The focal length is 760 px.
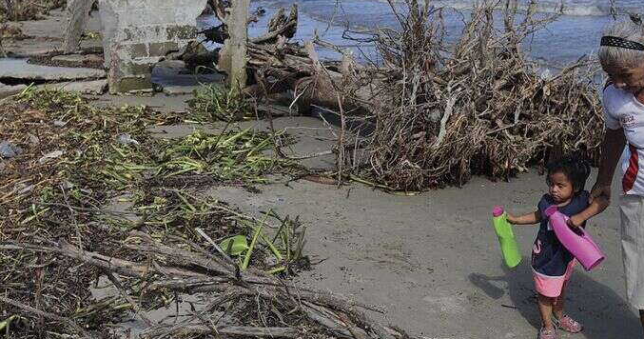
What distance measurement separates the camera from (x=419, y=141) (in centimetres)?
607

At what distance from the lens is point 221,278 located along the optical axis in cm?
341

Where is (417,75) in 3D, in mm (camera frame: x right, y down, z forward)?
(781, -764, 6189)

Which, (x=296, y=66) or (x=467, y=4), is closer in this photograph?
(x=296, y=66)

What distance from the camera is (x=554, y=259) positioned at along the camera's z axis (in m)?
3.69

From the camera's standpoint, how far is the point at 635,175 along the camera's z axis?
320 centimetres

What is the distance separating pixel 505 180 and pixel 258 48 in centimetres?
412

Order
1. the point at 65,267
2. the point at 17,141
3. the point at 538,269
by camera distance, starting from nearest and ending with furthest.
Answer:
the point at 538,269
the point at 65,267
the point at 17,141

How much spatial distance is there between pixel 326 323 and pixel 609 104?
1553 mm

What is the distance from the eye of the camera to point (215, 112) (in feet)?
28.3

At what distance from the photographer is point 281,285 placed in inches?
127

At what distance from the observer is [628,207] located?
3271 millimetres

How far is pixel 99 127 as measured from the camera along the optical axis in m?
7.93

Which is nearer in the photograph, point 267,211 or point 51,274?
point 51,274

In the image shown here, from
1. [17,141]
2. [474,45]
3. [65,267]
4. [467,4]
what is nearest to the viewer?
[65,267]

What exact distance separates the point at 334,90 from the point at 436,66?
1.85 metres

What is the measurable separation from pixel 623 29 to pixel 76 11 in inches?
462

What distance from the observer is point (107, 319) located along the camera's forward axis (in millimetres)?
3911

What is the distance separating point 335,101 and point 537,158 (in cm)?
238

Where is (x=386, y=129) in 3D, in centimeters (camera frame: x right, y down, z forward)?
(53, -32, 620)

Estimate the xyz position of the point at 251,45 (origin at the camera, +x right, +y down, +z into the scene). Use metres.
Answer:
(-0.86, -1.53, 9.51)

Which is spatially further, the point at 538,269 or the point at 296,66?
the point at 296,66

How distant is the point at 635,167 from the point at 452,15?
46.9ft
